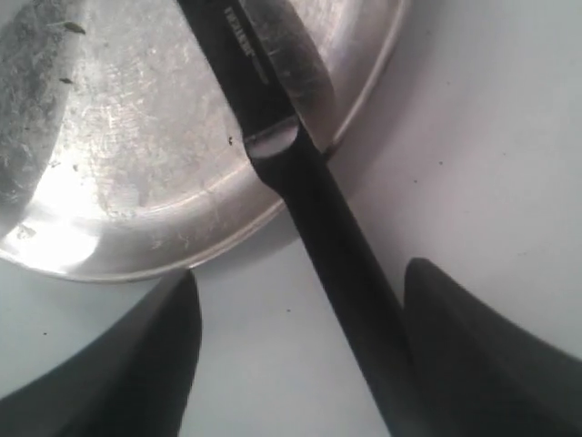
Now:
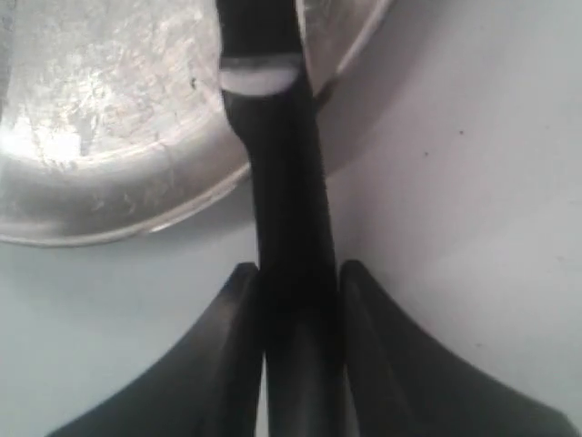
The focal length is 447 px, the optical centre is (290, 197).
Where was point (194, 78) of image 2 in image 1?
[230, 137]
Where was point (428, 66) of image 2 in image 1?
[409, 115]
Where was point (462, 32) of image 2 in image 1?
[432, 88]
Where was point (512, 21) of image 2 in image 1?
[468, 77]
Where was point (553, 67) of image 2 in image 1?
[503, 109]
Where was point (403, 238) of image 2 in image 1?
[405, 249]
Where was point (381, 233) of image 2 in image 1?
[387, 247]
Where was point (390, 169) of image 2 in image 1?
[389, 196]
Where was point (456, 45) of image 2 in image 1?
[428, 98]
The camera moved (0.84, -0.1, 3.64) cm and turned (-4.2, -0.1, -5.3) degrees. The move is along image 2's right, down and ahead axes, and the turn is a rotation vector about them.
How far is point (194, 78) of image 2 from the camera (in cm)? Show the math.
In image 1: (230, 137)
Lens distortion: small
Corrected for the turn = (230, 137) rotated by (4.2, 0.1, 5.3) degrees = (237, 98)
Disparity in x = 237 - 194 = 43 px
Pixels from centre = 237 - 290 = -53 px
Depth = (focal length × move right - pixels from centre × move ahead) / disparity = (447 × 0.84 - (-53) × 3.64) / 43 = (375.48 - (-192.92)) / 43 = 568.4 / 43 = 13.2 cm
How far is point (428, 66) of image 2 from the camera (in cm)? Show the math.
In image 1: (409, 115)
Lens distortion: small
Corrected for the turn = (409, 115) rotated by (4.2, 0.1, 5.3) degrees = (420, 92)
Disparity in y = 92 - 66 = 26 px
Pixels from centre = 92 - 197 = -105 px
Depth = (focal length × move down - pixels from centre × move ahead) / disparity = (447 × (-0.1) - (-105) × 3.64) / 26 = (-44.7 - (-382.2)) / 26 = 337.5 / 26 = 13.0 cm
